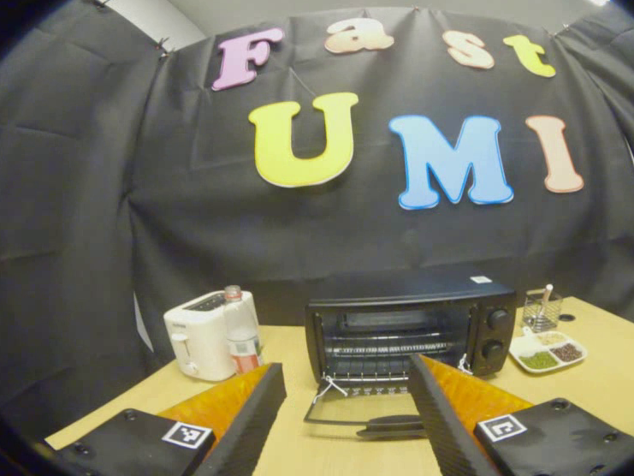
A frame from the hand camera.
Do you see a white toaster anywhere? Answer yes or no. yes
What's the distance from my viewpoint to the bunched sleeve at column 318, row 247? not in frame
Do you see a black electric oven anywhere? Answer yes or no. yes
